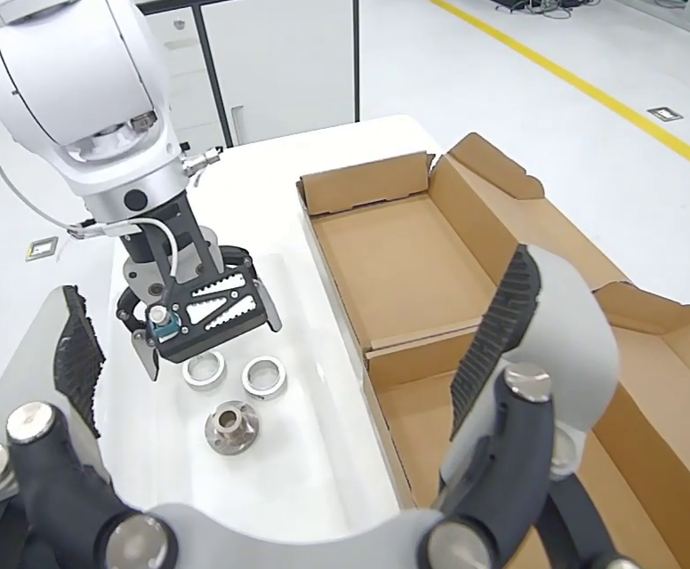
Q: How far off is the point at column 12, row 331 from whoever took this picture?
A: 54.4 in
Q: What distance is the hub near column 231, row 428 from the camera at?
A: 16.9 in
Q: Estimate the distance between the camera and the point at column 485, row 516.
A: 2.7 in
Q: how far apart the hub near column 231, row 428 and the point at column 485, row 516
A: 15.8 in
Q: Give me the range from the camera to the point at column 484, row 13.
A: 121.0 in
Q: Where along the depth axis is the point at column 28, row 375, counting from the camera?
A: 3.2 in
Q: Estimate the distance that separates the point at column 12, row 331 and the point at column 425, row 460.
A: 61.4 in
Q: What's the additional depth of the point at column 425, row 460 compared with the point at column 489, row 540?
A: 14.4 in
